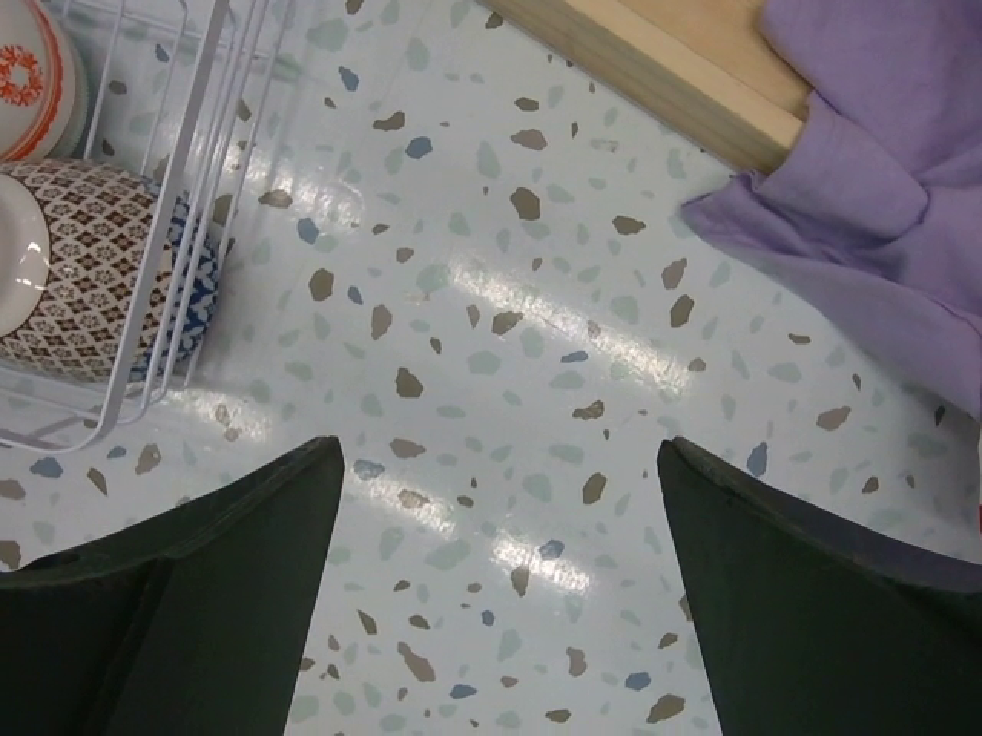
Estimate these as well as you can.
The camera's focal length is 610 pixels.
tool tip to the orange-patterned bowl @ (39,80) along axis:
0.215 m.
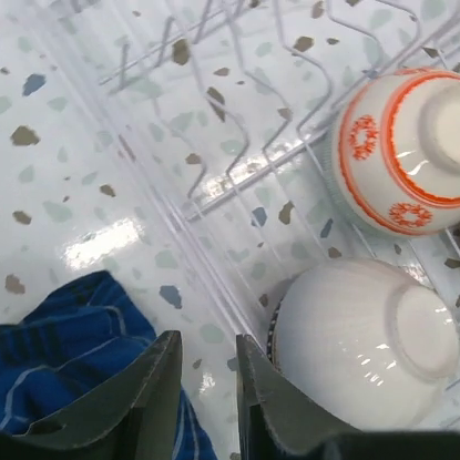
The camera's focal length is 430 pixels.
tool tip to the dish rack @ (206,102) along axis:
0.227 m.
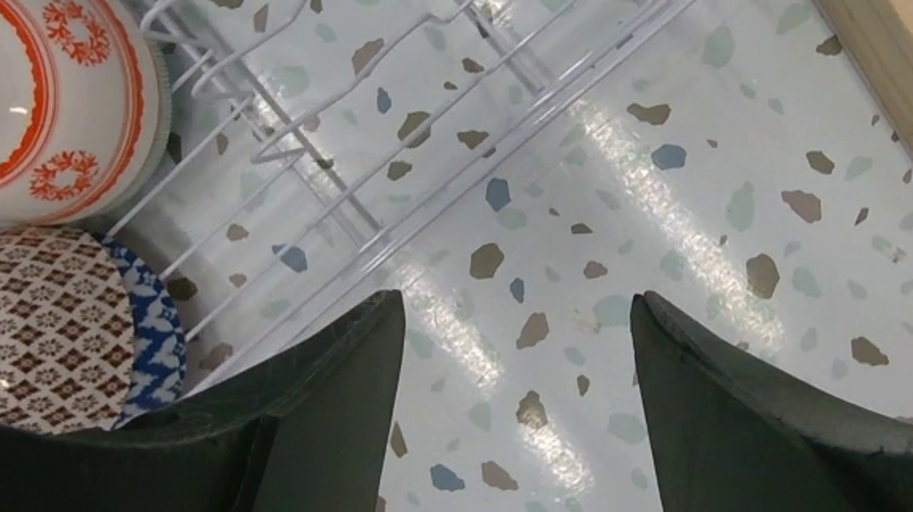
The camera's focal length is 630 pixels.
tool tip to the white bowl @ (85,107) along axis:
0.107 m.
